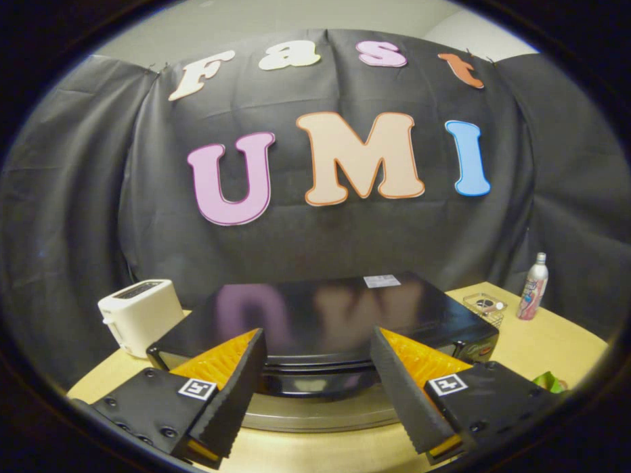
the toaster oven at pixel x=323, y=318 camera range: 212 mm
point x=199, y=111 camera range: 578 mm
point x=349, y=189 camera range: 593 mm
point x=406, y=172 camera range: 581 mm
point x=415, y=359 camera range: 92 mm
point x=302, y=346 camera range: 167 mm
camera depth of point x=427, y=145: 569 mm
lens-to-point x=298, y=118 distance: 567 mm
